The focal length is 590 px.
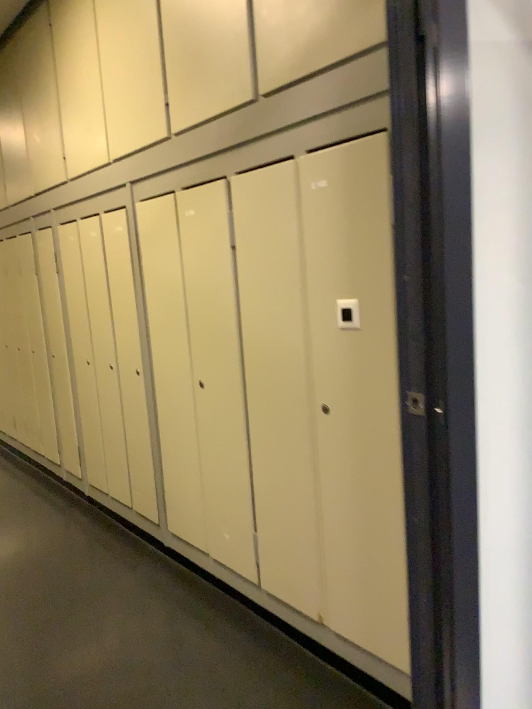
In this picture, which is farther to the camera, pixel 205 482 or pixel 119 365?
pixel 119 365

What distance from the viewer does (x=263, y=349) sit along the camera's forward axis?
2.11m

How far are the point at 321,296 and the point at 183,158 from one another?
0.96 m

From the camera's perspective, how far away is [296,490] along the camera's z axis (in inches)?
81.7

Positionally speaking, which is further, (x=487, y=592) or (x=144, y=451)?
(x=144, y=451)

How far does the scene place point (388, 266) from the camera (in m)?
1.62

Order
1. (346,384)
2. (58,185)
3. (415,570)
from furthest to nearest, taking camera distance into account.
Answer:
(58,185) > (346,384) > (415,570)

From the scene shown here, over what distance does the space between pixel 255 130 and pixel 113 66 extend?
1.12 m

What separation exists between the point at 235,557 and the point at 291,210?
4.74 ft

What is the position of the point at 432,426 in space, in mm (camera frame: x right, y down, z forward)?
(395, 188, 1388)

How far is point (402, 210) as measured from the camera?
137 cm

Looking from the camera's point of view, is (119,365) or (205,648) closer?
(205,648)

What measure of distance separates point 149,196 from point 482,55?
1626 mm

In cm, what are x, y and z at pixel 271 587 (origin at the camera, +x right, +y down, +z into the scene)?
(3, 93, 227)

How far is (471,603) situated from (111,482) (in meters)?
2.50

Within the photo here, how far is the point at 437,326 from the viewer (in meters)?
1.32

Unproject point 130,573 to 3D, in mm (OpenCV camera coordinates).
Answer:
(-657, 1107, 2873)

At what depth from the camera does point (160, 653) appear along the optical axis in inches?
88.3

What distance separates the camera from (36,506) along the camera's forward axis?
382 cm

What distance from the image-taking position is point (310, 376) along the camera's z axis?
1.94 m

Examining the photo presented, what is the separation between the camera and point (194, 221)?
236cm

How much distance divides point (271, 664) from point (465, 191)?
178 centimetres

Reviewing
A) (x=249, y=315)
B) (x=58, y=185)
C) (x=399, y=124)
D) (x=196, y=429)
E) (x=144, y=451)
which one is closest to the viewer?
(x=399, y=124)
